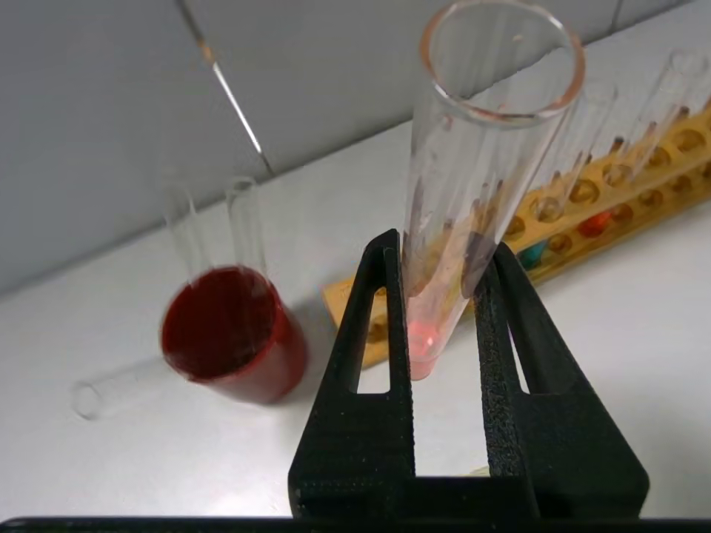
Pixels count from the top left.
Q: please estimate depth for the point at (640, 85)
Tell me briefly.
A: In camera coordinates, the point at (640, 85) has a depth of 45.7 cm.
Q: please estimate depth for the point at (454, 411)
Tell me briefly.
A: In camera coordinates, the point at (454, 411) has a depth of 35.1 cm.
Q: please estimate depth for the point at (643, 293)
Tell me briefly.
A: In camera coordinates, the point at (643, 293) has a depth of 36.3 cm.
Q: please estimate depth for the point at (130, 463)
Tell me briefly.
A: In camera coordinates, the point at (130, 463) has a depth of 38.4 cm.
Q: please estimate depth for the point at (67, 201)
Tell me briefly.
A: In camera coordinates, the point at (67, 201) has a depth of 42.8 cm.
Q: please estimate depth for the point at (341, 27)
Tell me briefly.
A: In camera coordinates, the point at (341, 27) has a depth of 38.8 cm.
